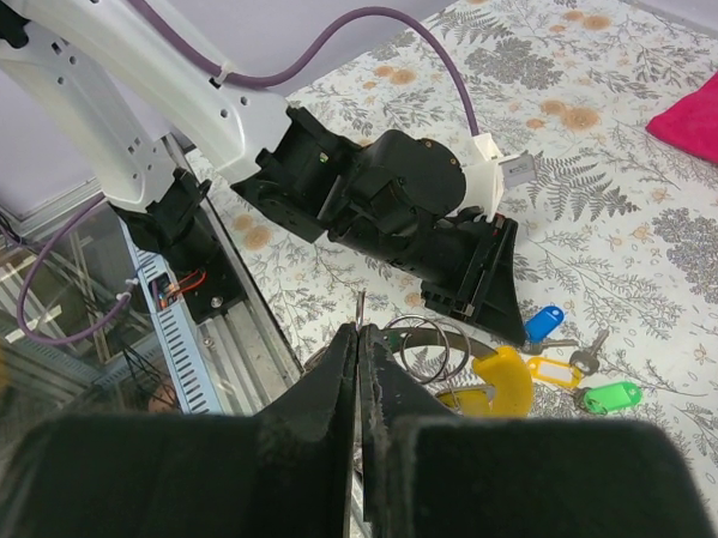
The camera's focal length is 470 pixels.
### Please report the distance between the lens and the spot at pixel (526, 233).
20.8 inches

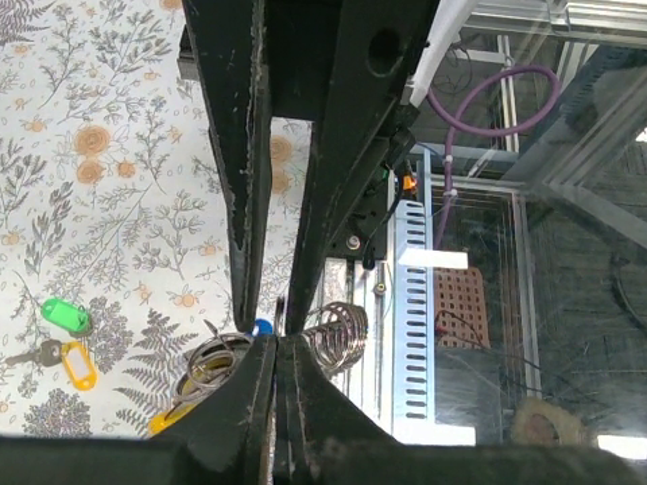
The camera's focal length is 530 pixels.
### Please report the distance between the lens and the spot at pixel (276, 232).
21.5 inches

